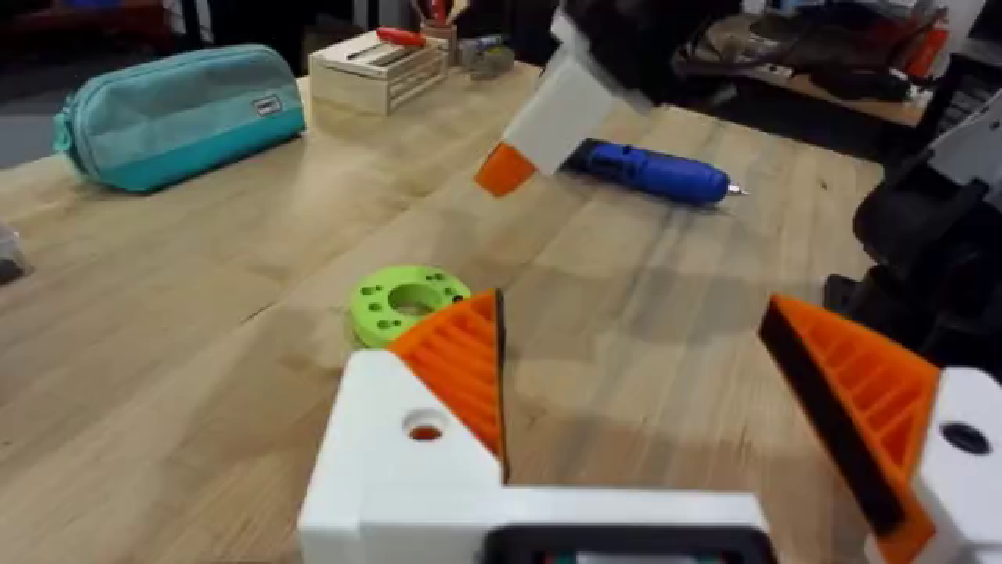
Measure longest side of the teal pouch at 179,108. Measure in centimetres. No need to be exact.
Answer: Roughly 23 centimetres at its longest.
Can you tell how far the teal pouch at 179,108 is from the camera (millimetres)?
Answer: It's about 516 millimetres away.
